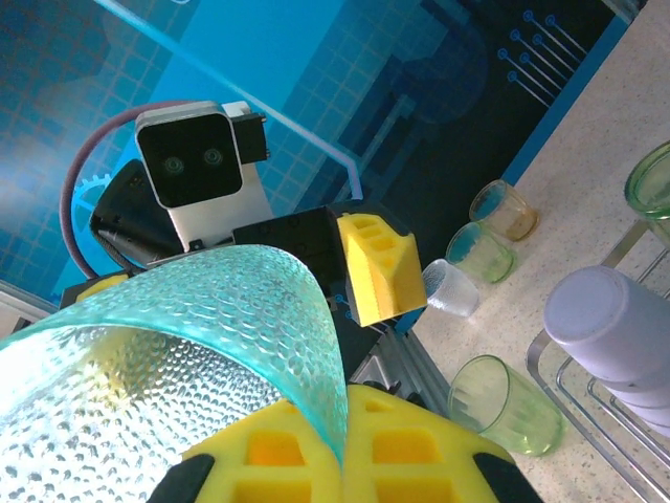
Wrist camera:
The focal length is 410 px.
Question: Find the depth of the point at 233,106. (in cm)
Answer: Seen from the camera, the point at 233,106 lies at a depth of 19.8 cm.

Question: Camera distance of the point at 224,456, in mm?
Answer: Along the camera's viewing axis, the point at 224,456 is 62 mm out.

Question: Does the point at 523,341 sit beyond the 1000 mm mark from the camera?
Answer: No

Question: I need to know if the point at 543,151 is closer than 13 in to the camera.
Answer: No

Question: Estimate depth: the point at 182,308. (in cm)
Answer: The camera is separated from the point at 182,308 by 7.3 cm.

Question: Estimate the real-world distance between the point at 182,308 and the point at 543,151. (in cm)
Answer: From the point at 182,308 to the point at 543,151 it is 74.2 cm.

